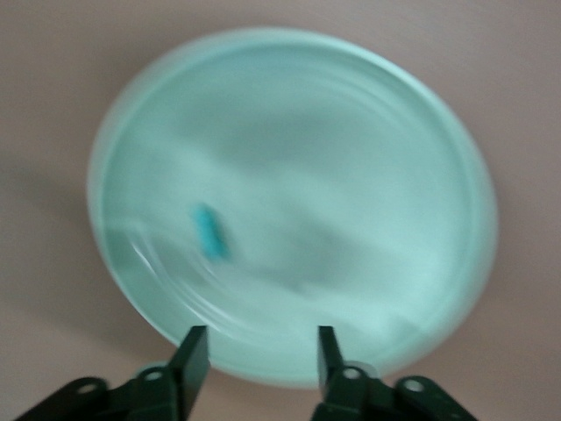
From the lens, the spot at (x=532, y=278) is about 19.6cm away.
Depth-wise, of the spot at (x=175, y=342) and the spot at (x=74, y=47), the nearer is the spot at (x=74, y=47).
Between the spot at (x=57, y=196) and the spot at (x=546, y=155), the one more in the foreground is the spot at (x=546, y=155).
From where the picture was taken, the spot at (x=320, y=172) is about 17.9cm away.
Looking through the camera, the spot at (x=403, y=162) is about 17.1cm away.
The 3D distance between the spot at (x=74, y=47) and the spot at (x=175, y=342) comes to 17.4cm.
